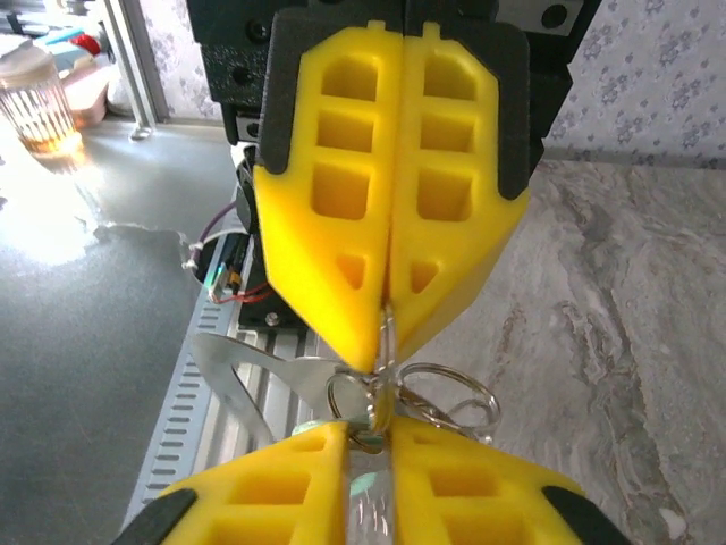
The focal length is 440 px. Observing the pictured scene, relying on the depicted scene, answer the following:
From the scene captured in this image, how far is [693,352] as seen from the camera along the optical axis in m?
0.460

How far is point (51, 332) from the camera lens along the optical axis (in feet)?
1.399

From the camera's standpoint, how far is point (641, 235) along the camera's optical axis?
588 mm

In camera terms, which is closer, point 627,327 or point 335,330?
point 335,330

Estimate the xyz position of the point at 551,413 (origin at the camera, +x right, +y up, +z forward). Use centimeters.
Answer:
(17.1, -12.9, 40.3)

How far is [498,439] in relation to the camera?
15.10 inches

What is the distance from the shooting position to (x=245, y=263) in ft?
1.673

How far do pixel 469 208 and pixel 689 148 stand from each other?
2.925ft

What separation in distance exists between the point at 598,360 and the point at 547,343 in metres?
0.051

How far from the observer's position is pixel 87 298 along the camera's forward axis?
0.457 metres

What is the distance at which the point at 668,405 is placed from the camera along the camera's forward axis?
41.5cm

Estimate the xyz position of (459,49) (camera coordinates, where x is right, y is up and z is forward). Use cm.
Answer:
(1.9, 4.5, 8.8)

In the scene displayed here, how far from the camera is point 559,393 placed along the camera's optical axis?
418 mm

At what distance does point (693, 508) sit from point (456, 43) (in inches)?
17.01

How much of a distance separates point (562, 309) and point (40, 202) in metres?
0.646

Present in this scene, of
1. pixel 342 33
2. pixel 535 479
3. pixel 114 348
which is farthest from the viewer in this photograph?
pixel 114 348

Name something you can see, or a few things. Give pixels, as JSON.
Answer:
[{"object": "keyring", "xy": [445, 399]}, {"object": "key", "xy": [216, 361]}]

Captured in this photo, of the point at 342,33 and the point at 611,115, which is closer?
the point at 342,33
